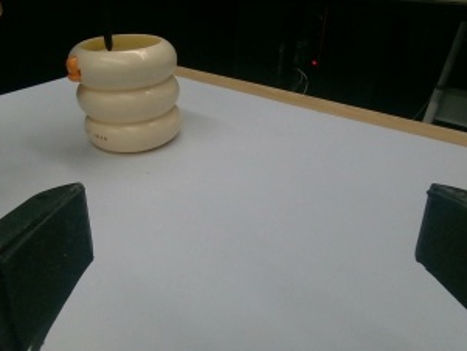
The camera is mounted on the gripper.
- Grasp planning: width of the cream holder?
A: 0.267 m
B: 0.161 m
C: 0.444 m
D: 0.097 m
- D
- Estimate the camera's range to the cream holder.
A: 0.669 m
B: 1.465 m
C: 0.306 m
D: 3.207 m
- C
